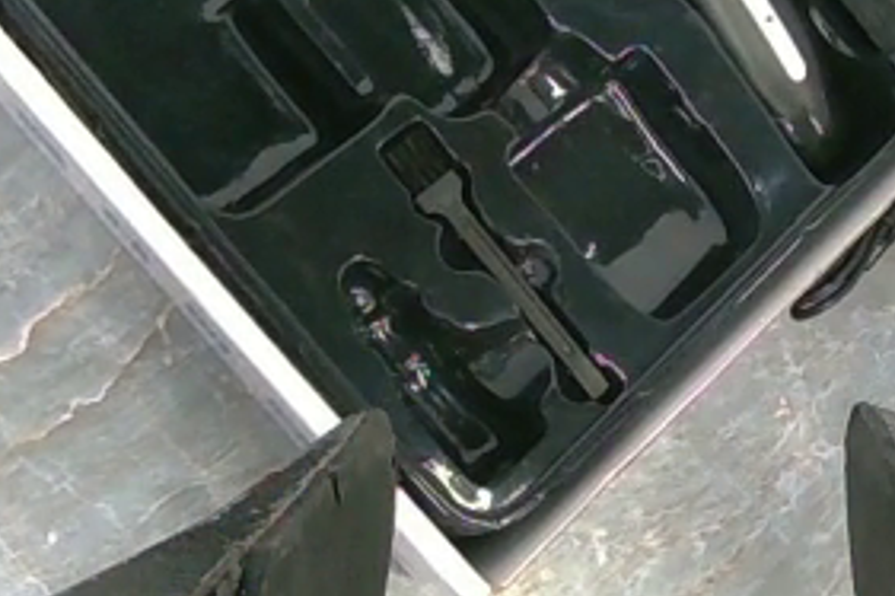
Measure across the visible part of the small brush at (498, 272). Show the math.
Physical size ≈ 8.0 cm
Edge pixels: (402, 136), (590, 401)
Apparent size = √((590 − 402)² + (401 − 136)²) = 325 px
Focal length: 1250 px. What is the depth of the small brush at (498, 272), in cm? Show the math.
Distance = focal length × physical size ÷ apparent size = 1250 × 8.0 ÷ 325 = 30.8 cm
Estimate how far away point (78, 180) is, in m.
0.316
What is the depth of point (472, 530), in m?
0.293
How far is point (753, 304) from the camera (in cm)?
33.1
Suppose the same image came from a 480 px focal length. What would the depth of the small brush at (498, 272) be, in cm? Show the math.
Distance = focal length × physical size ÷ apparent size = 480 × 8.0 ÷ 325 = 11.8 cm
